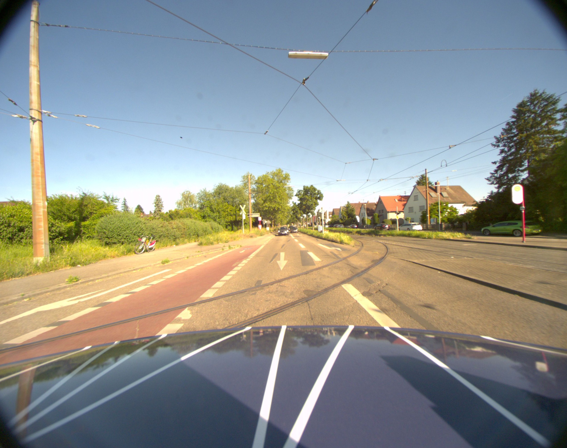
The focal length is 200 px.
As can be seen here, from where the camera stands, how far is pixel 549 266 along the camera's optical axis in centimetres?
680

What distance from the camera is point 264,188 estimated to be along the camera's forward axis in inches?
2047

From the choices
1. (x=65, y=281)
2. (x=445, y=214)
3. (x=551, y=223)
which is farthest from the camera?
(x=445, y=214)

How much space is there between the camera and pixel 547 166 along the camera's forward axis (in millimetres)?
19955

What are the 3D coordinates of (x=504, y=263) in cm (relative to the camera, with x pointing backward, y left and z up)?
(-740, -818, -138)

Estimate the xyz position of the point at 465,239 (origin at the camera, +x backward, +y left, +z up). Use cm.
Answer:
(-1552, -1411, -103)

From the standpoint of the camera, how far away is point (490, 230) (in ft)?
66.1

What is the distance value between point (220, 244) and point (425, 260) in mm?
15291

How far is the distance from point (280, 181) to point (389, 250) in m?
48.1

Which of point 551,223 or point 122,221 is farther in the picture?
point 551,223

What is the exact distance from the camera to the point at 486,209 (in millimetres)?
23378

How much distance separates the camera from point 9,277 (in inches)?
242

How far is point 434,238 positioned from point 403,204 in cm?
4829

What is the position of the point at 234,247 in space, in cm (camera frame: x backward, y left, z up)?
(-1633, 410, -178)

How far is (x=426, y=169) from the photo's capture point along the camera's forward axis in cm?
3397

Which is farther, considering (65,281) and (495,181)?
(495,181)

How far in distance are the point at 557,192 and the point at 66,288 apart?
36.5 m

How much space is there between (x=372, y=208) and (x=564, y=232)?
5867cm

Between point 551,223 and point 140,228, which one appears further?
point 551,223

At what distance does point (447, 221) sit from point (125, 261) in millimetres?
43766

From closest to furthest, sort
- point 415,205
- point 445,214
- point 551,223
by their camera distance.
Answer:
point 551,223 → point 445,214 → point 415,205

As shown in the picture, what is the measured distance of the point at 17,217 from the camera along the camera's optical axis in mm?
10127

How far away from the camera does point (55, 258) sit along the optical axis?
7931mm
